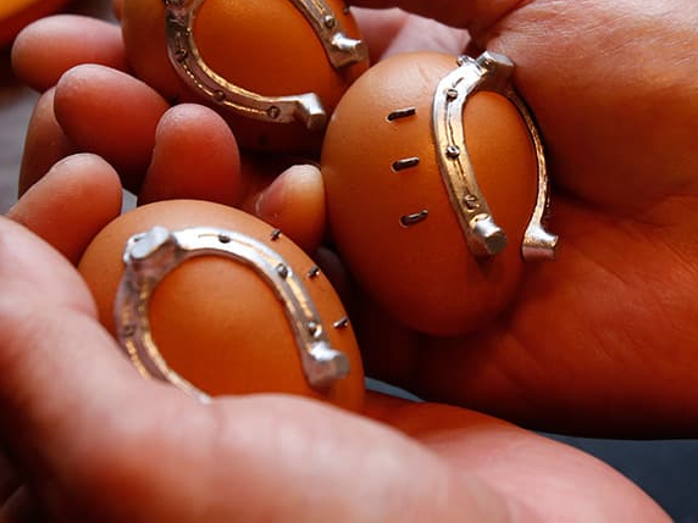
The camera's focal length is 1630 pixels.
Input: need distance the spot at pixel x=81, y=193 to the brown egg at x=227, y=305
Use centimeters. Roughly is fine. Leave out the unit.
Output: 4
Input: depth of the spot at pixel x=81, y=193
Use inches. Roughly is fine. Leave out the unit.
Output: 13
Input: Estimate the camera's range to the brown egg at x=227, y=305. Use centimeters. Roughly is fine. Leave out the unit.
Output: 30
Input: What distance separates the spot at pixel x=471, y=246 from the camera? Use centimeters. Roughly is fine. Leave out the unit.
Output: 33
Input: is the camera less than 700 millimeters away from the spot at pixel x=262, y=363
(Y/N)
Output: Y
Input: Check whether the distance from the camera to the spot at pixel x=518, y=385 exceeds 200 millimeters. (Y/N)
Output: Y
